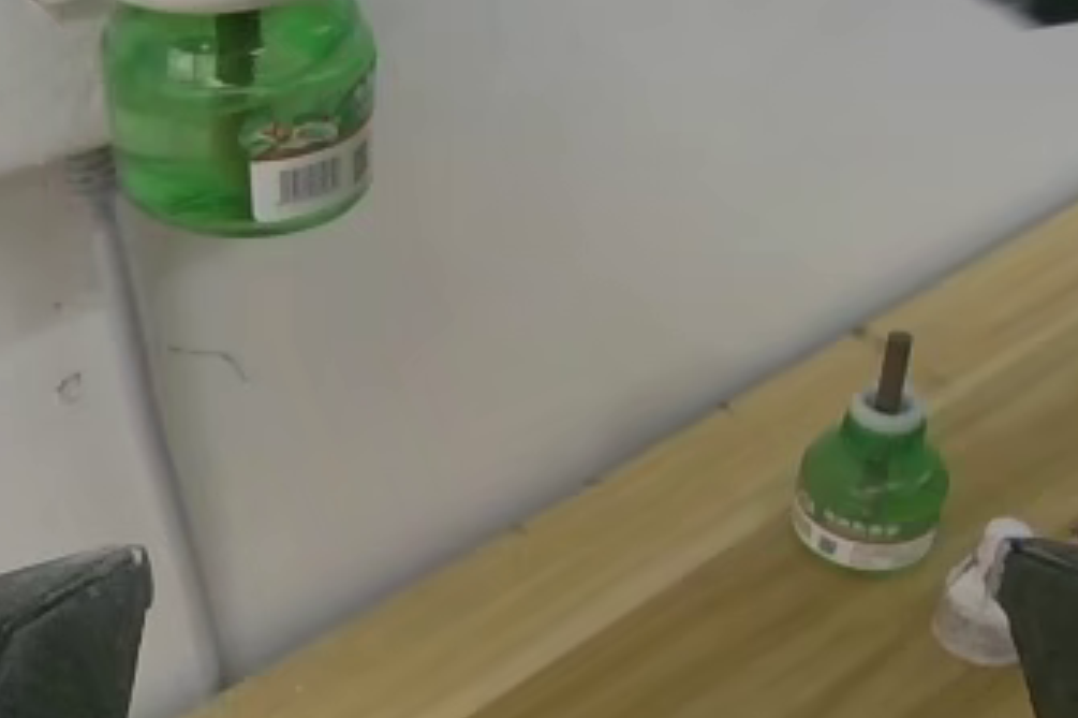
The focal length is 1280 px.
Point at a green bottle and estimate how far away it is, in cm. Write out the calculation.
Location: (236, 107)
Edges: (114, 126), (371, 110)
Span in pixels = √((371 - 114)² + (126 - 110)²) = 257 px
Actual span ≈ 4.0 cm
Depth = focal length × actual span / span in pixels = 1280 × 4.0 / 257 = 19.9 cm
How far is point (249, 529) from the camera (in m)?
0.348
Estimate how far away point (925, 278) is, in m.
0.499
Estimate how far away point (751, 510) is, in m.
0.457
